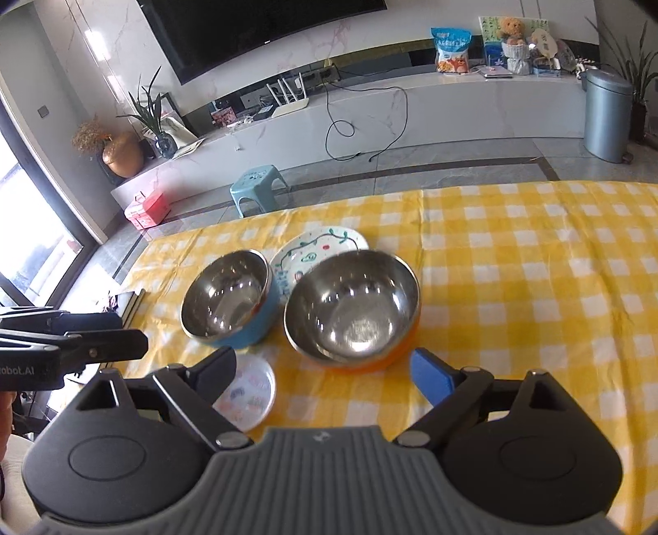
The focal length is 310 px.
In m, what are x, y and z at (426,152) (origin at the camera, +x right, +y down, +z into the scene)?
(0.478, -0.594, 1.319)

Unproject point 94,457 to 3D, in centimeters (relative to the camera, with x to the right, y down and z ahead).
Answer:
(-4.5, 3.5, 4.0)

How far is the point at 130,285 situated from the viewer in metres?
0.597

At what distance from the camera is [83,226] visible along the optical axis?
201.2 cm

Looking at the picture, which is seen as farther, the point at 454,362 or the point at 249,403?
the point at 249,403

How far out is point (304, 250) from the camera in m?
0.451

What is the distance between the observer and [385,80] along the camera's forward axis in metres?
1.318

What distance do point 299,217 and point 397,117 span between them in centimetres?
107.5

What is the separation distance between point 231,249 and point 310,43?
139.2cm

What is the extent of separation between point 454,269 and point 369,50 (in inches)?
58.59

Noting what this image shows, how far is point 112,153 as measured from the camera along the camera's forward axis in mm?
1705

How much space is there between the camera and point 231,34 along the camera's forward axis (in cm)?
119.0

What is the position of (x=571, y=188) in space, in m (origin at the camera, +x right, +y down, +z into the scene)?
(0.395, -0.143, 0.361)

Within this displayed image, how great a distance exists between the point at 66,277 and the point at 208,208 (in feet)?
5.072

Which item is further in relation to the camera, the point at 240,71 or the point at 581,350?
the point at 240,71

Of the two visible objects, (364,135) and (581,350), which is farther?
(364,135)

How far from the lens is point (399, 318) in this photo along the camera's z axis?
280 millimetres

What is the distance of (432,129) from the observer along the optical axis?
1293 mm

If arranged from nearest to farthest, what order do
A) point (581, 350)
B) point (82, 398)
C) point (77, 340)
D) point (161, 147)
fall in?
point (82, 398) → point (77, 340) → point (581, 350) → point (161, 147)

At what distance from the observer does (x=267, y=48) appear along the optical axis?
132.0cm

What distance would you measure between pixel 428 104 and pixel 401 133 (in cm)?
20.9

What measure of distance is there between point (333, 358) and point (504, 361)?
6.63 inches

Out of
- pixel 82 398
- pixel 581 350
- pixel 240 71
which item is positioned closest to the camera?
pixel 82 398
